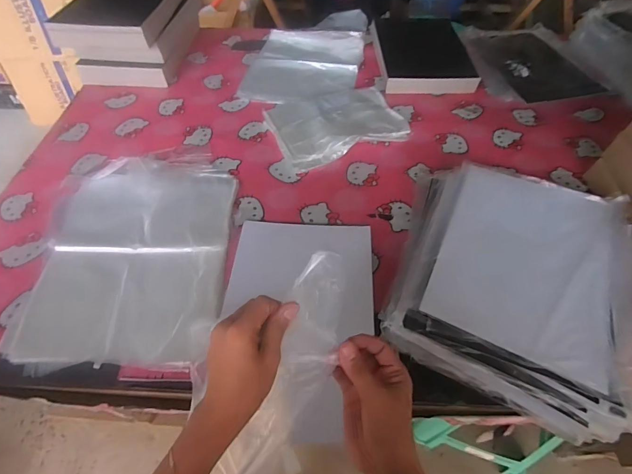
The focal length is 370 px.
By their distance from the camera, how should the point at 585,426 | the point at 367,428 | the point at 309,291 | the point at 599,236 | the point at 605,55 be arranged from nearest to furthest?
the point at 367,428 < the point at 309,291 < the point at 585,426 < the point at 599,236 < the point at 605,55

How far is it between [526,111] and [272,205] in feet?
2.522

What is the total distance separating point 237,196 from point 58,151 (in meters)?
0.492

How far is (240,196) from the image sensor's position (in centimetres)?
80.8

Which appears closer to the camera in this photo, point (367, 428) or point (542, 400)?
point (367, 428)

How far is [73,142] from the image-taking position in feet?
3.034

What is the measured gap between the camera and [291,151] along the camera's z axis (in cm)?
89.2

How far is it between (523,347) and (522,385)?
0.055 meters

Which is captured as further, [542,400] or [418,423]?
[418,423]

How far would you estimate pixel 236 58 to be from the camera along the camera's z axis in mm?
1213

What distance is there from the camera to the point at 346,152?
2.939 ft

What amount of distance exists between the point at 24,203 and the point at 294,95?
71.2 cm

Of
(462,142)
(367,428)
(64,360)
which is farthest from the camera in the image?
(462,142)

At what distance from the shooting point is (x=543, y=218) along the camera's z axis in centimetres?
66.8

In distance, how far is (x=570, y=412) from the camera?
521mm

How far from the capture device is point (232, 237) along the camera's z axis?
732mm

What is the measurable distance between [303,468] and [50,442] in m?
0.902

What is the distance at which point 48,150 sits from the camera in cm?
90.4

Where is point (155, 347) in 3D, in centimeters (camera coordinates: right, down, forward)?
(-26.0, 17.8, 59.3)

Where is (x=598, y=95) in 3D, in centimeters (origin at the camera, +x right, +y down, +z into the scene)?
(83.0, -41.7, 111.9)

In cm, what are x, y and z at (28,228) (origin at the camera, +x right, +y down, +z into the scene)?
(-60.2, -1.8, 75.4)

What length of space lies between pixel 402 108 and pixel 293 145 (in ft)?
1.178

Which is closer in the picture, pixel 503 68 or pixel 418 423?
pixel 503 68
